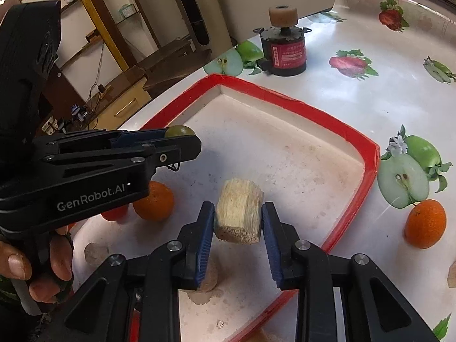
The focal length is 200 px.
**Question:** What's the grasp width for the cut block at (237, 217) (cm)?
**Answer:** 2.6 cm

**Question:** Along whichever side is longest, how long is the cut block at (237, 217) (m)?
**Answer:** 0.039 m

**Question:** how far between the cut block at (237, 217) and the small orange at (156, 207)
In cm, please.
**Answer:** 7.7 cm

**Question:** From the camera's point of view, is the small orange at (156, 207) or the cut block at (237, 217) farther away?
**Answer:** the small orange

